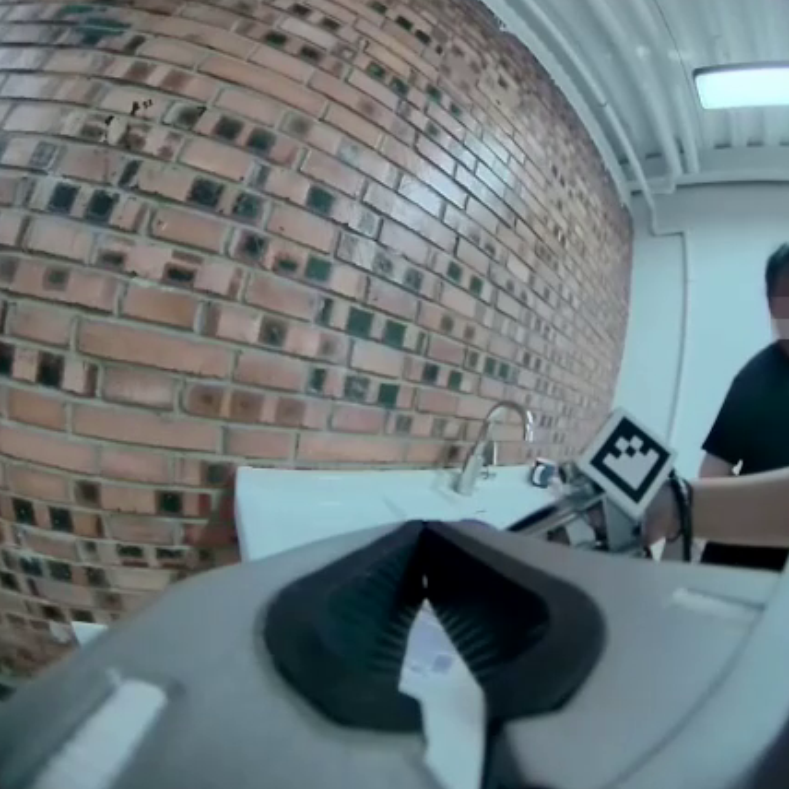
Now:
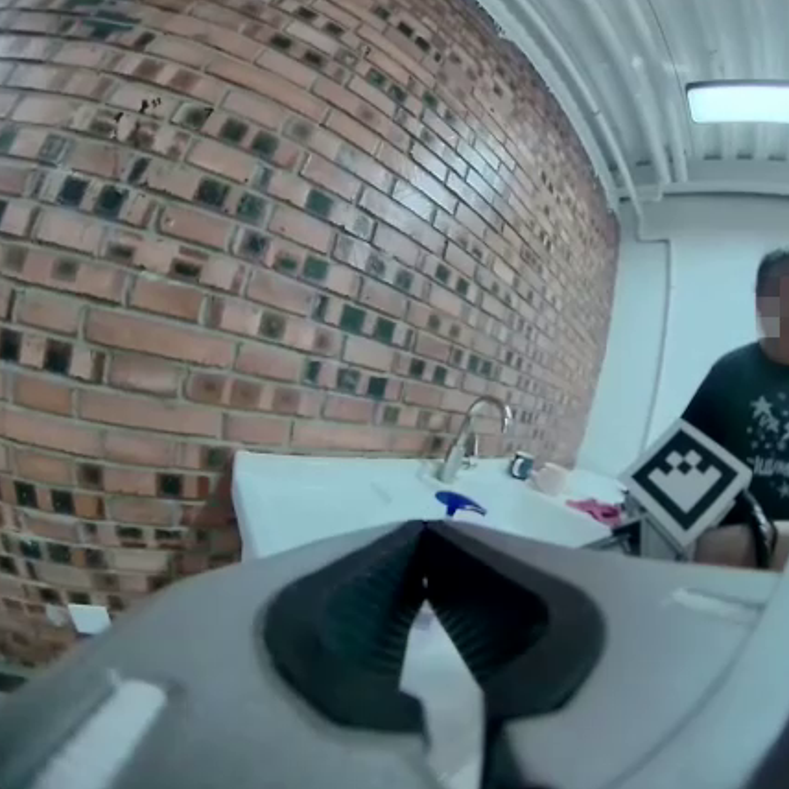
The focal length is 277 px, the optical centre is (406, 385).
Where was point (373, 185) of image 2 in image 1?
[377, 180]
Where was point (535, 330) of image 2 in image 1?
[553, 330]
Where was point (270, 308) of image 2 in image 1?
[270, 313]
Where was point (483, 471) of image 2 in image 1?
[503, 479]
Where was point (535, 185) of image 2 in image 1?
[546, 178]
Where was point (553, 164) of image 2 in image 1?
[564, 158]
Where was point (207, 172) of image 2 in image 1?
[200, 171]
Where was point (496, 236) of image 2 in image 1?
[509, 232]
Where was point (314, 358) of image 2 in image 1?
[319, 365]
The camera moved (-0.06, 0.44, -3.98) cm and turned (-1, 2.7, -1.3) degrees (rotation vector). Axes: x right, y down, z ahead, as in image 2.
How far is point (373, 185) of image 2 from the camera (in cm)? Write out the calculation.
Match in image 1: (377, 180)
Lens distortion: too large to triangulate
Estimated depth ≈ 48.4 cm
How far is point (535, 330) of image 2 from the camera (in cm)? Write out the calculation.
Match in image 1: (553, 330)
Lens distortion: too large to triangulate
Estimated depth ≈ 93.7 cm
